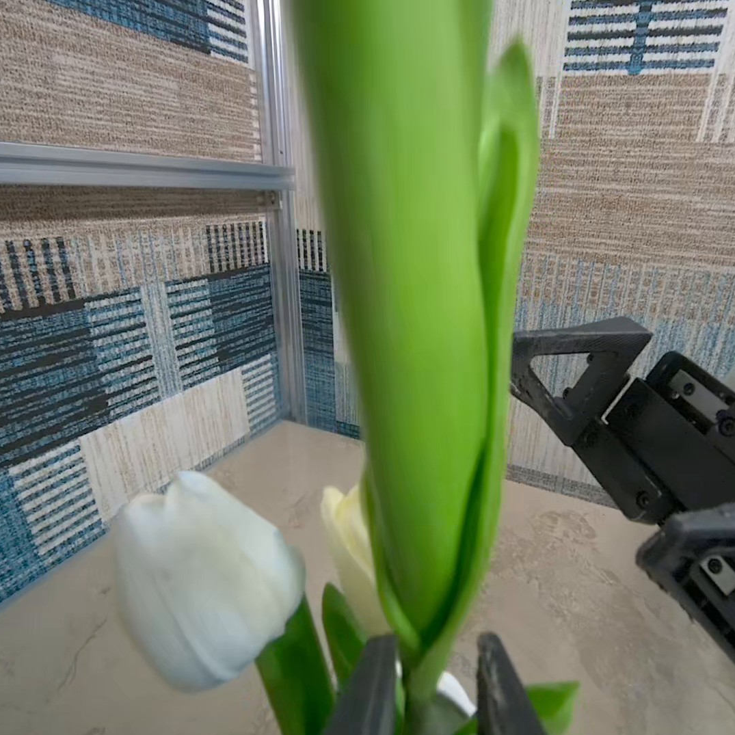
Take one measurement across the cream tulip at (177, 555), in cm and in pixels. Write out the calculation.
Actual size ≈ 4.1 cm
Endpoints: (130, 502), (262, 650)
Size in pixels = √((262 - 130)² + (650 - 502)²) = 198 px
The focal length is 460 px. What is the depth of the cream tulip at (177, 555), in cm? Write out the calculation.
Depth = focal length × actual size / size in pixels = 460 × 4.1 / 198 = 9.5 cm
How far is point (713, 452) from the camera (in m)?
0.190
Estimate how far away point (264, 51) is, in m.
0.648
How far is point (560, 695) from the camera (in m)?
0.115
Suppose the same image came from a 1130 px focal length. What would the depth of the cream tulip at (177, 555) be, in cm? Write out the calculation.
Depth = focal length × actual size / size in pixels = 1130 × 4.1 / 198 = 23.4 cm
